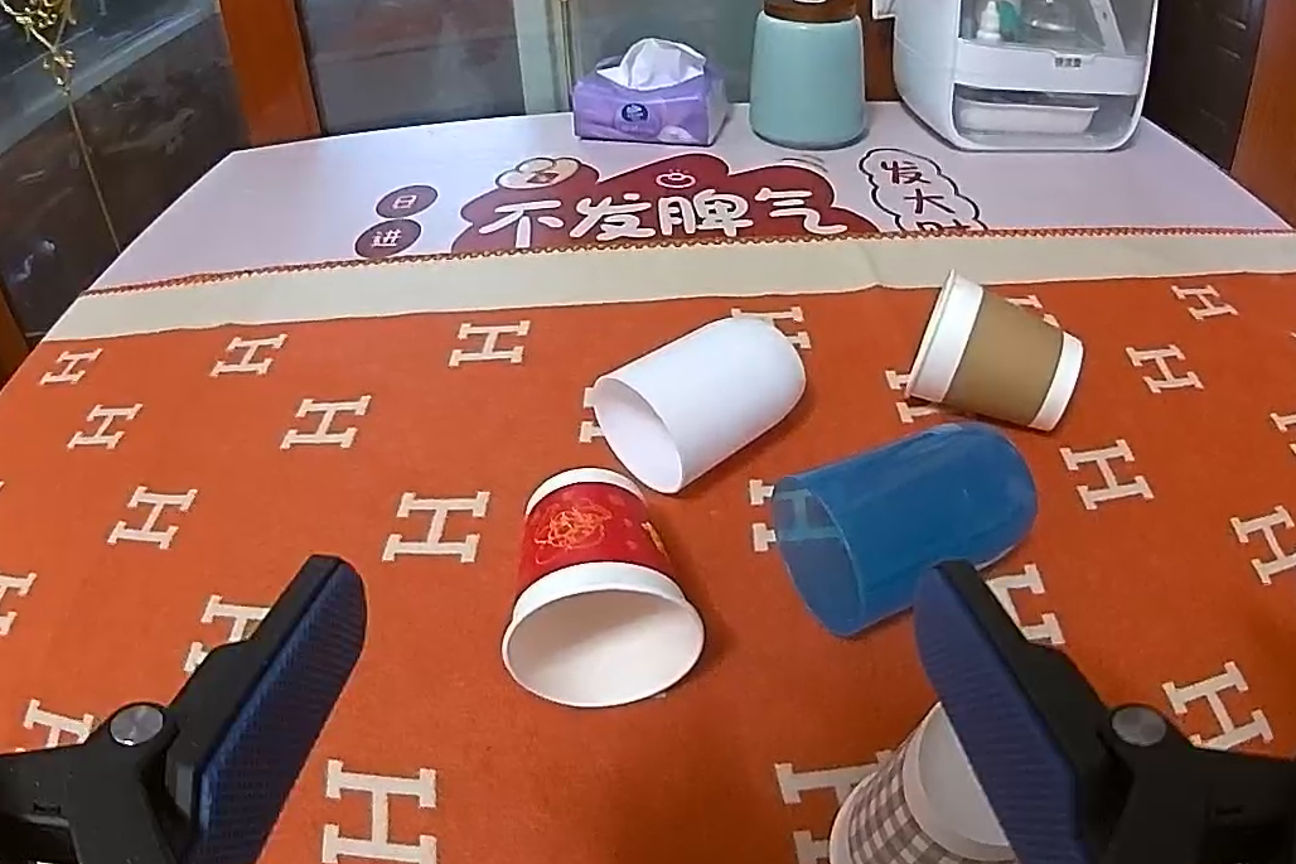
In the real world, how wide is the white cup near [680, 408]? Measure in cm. The estimated width of the white cup near [680, 408] is 6 centimetres.
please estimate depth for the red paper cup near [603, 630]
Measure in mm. In this image, the depth of the red paper cup near [603, 630] is roughly 279 millimetres.
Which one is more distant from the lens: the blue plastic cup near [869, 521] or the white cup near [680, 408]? Of the two, the blue plastic cup near [869, 521] and the white cup near [680, 408], the farther is the white cup.
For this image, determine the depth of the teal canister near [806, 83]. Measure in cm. From the viewpoint of this photo, the teal canister near [806, 83] is 68 centimetres away.
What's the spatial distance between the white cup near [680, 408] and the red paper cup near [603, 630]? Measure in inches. The segment joining the white cup near [680, 408] and the red paper cup near [603, 630] has a length of 4 inches.
